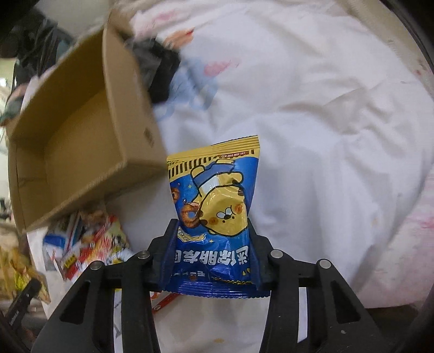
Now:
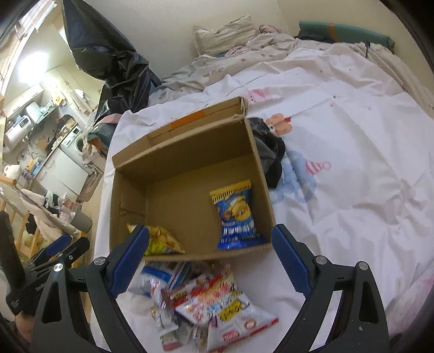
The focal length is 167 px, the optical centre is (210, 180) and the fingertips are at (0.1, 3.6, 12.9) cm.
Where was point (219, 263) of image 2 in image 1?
[102, 212]
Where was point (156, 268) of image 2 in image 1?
[52, 235]
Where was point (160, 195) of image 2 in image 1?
[53, 149]
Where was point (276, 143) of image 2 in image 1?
[160, 52]
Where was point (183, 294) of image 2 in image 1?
[72, 260]
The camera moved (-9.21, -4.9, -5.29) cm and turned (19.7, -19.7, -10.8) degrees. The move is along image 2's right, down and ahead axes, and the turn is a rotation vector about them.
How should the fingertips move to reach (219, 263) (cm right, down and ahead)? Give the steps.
Match in image 1: (102, 212)
Lens distortion: too large to triangulate
Estimated depth ~ 23.5 cm
Right of the camera ~ 1.3 cm
Down from the camera ~ 12.8 cm
From the fingertips = (right, down, depth) - fingertips = (1.3, 12.8, 23.5) - (0.1, 3.6, 12.9) = (1.2, 9.2, 10.6) cm
Between the fingers? no
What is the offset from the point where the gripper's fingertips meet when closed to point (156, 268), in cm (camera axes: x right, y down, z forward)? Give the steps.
Match in image 1: (52, 235)
Lens distortion: too large to triangulate
Estimated depth ~ 23.6 cm
Right of the camera ~ -8.9 cm
Down from the camera ~ 14.3 cm
From the fingertips = (right, down, depth) - fingertips = (-8.9, 14.3, 23.6) - (0.1, 3.6, 12.9) = (-9.0, 10.7, 10.7) cm
Between the fingers? no
